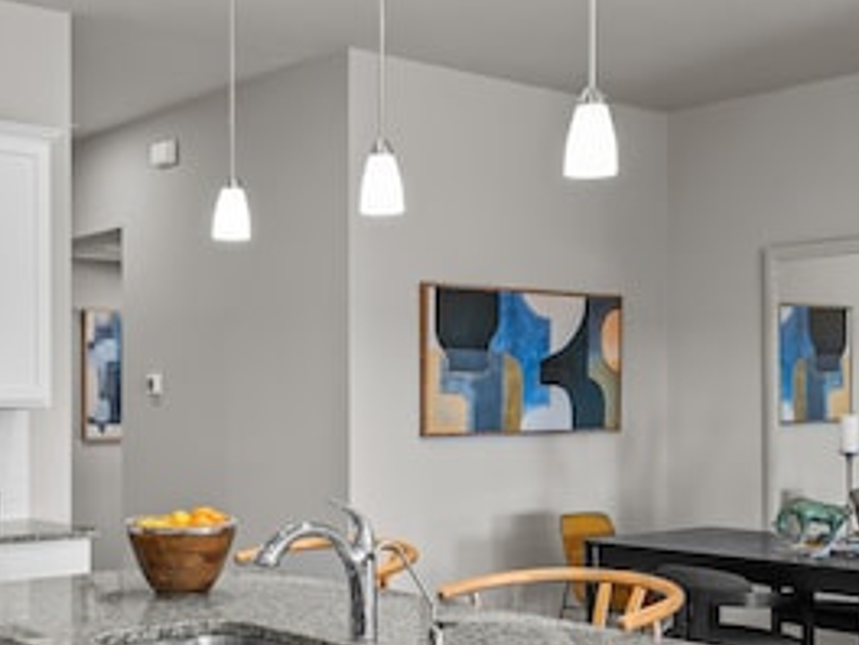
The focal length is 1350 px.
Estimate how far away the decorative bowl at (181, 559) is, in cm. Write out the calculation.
Endpoints: (127, 533), (235, 533)
Physical size ≈ 24.2 cm
Size in the image = 235 - 127 = 108 px
Distance from the camera = focal length × physical size / size in the image = 1350 × 24.2 / 108 = 302.5 cm
